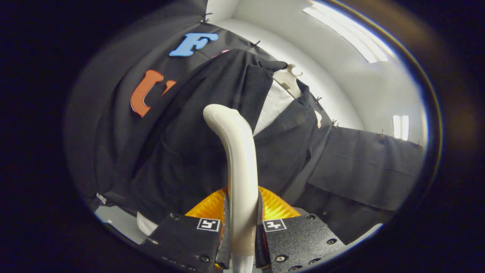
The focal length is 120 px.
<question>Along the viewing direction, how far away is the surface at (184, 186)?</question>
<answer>The camera is 19.5 centimetres from the surface at (184, 186).</answer>
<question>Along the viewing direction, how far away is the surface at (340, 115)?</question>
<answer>The camera is 126.6 centimetres from the surface at (340, 115).</answer>
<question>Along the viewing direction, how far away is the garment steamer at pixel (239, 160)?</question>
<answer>The camera is 11.8 centimetres from the garment steamer at pixel (239, 160).</answer>
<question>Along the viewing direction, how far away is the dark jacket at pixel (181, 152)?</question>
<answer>The camera is 19.6 centimetres from the dark jacket at pixel (181, 152).</answer>
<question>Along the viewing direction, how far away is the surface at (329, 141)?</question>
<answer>The camera is 108.7 centimetres from the surface at (329, 141).</answer>
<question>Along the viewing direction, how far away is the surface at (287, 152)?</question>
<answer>The camera is 28.6 centimetres from the surface at (287, 152).</answer>
